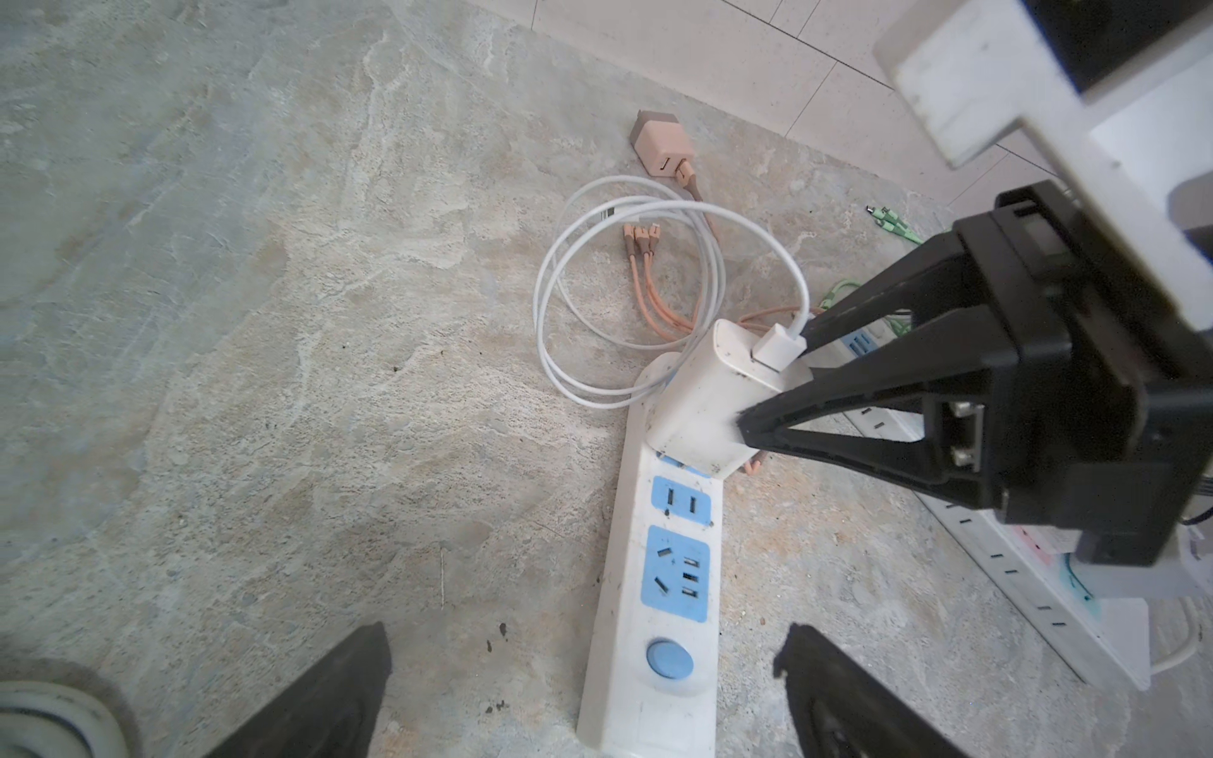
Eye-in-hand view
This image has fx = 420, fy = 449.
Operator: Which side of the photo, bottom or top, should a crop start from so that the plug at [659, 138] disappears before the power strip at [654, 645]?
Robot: Top
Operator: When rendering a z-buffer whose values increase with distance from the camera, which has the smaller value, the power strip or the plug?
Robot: The power strip
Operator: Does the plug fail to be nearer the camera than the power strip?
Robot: Yes
